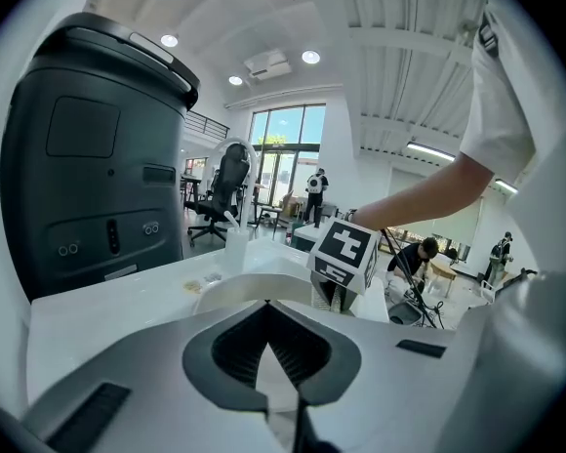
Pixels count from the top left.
what's the real distance the surface at x=270, y=95 to the surface at x=258, y=105
A. 0.86 m
B. 0.46 m
A.
i need the depth for the surface at x=258, y=105
A. 9.30 m
B. 4.71 m
B.
Could you estimate how much farther the surface at x=353, y=148 is from the camera than the surface at x=379, y=308?
A. 7.06 m
B. 34.14 m
C. 15.52 m
D. 3.21 m
D.
Work out how far the surface at x=379, y=308 is from the surface at x=353, y=148.
A. 4.26 m
B. 0.99 m
C. 2.05 m
A.
Between the surface at x=356, y=196 and the surface at x=232, y=117, which is nearer the lens?
A. the surface at x=232, y=117
B. the surface at x=356, y=196
B.
Camera-to-surface at x=358, y=141 range?
A. 3.11 m
B. 6.54 m
C. 13.74 m
D. 28.89 m
A.
How far away does the surface at x=270, y=95 sit from the point where this was shot?
A. 4.07 m
B. 8.52 m
A.
